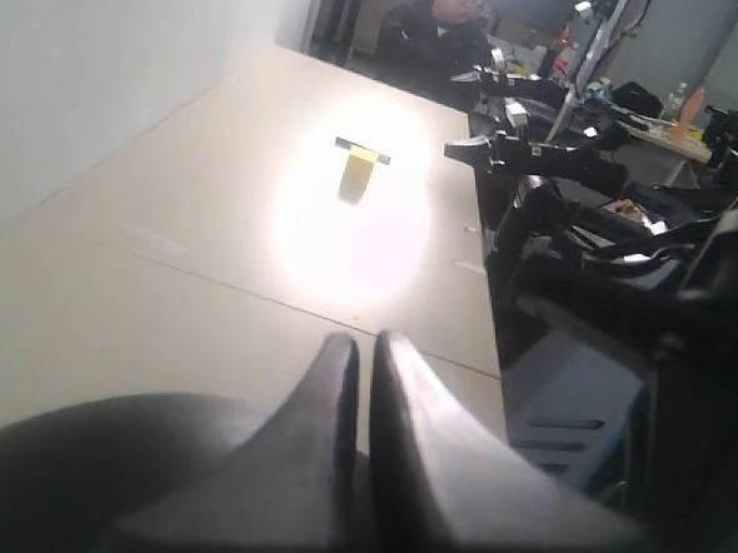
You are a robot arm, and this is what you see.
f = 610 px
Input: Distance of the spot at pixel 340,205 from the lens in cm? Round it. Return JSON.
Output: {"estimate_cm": 111}
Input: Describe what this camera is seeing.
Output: A gripper points over a pale tabletop beside a light wall, and a bright pool of light falls on a small object with a yellow part and a dark strip. Black robot arms line the right side of the table. Behind them are a person in dark clothing and another table cluttered with bottles and other items.
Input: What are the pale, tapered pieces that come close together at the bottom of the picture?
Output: The gripper's fingers
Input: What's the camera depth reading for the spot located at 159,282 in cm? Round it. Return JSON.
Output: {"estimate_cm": 79}
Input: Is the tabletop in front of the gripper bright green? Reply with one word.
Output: Beige
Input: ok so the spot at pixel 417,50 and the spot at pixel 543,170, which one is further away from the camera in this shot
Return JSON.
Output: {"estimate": "spot at pixel 417,50"}
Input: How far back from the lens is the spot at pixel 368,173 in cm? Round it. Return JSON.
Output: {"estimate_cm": 118}
